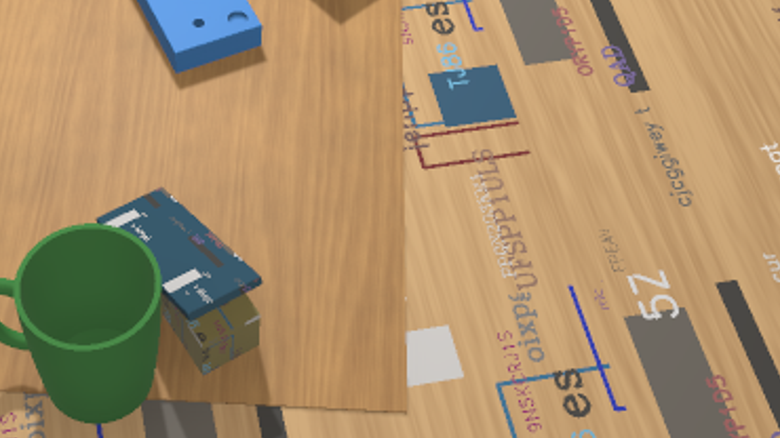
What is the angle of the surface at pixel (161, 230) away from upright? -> roughly 64 deg
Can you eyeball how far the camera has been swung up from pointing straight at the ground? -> roughly 34 deg
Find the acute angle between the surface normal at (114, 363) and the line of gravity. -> roughly 88 deg
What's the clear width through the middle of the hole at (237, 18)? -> roughly 0.6 inches
